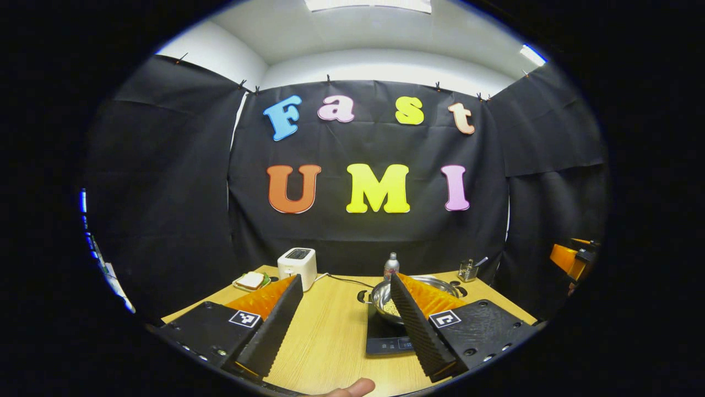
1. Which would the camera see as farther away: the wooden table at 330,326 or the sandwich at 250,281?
The sandwich.
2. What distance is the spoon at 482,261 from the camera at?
22.2in.
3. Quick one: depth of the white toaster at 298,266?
23.5in.
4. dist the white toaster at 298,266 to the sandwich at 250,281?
9.5in.
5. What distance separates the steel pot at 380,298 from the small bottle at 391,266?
8.9in.
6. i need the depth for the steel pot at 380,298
16.4in.
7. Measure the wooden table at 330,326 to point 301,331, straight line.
3.6in.
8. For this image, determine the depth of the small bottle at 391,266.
24.8in.
